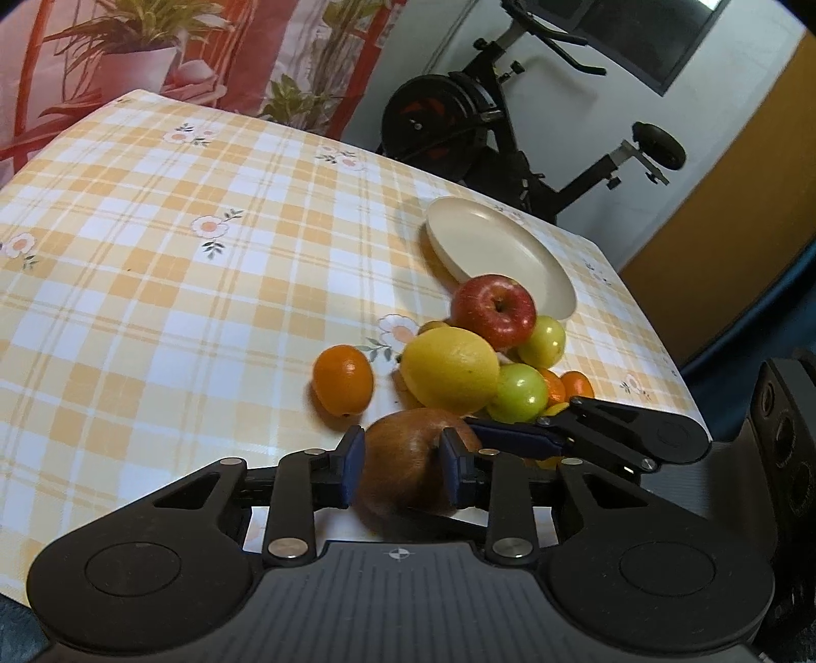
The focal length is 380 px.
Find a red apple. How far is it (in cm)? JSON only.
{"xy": [494, 307], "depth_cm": 27.7}
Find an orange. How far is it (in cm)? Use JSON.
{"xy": [341, 371], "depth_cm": 20.5}
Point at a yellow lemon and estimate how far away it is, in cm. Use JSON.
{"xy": [449, 366], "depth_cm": 21.9}
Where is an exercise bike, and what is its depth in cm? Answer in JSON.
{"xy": [437, 120], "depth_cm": 127.0}
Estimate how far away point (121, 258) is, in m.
0.21
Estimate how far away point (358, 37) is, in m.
0.72
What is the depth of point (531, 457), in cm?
18.8
